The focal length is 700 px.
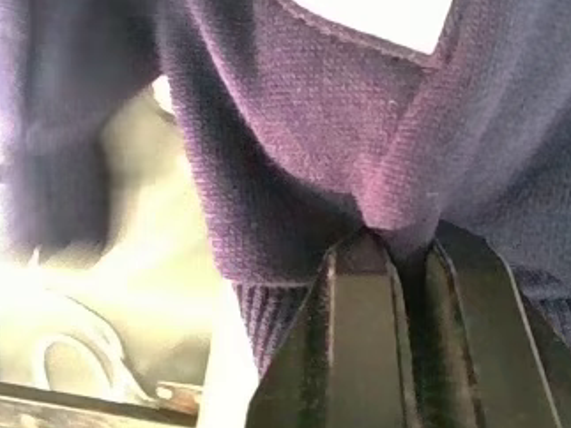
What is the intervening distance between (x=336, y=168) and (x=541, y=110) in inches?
1.02

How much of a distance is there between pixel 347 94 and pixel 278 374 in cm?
3.3

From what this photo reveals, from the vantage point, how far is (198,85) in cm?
9.3

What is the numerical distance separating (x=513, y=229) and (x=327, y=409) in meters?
0.042

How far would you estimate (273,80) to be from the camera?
86mm

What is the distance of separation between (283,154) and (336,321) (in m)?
0.028

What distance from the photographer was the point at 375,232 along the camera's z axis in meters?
0.085

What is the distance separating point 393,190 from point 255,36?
0.025 m

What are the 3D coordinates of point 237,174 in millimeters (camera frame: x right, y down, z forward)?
(-6, -5, 93)

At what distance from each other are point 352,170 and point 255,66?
1.8cm

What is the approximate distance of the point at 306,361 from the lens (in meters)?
0.067

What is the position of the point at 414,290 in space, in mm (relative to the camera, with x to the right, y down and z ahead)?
(16, 9, 86)

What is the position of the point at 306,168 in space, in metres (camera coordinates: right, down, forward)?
(0.003, -0.006, 0.090)

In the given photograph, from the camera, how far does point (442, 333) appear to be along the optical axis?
0.073m

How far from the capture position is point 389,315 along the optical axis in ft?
0.233

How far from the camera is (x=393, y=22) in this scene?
0.249ft

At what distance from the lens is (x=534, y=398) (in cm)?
6.3

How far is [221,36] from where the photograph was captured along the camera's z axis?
3.43 inches
